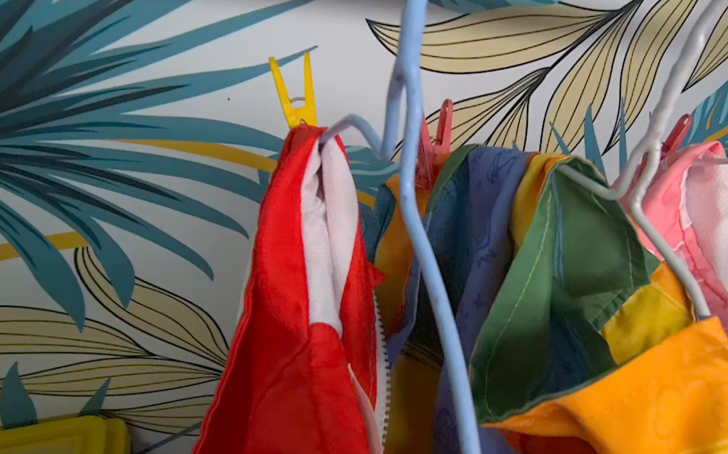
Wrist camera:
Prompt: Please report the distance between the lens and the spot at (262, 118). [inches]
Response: 19.1 inches.

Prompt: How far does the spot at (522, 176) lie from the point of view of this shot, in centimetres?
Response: 19.5 centimetres.

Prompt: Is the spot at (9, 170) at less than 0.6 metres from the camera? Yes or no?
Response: Yes.

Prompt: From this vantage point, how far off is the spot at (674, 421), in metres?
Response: 0.125 metres.

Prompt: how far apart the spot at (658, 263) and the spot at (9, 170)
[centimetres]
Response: 48.5 centimetres.

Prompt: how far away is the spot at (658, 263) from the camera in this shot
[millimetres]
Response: 158 millimetres.

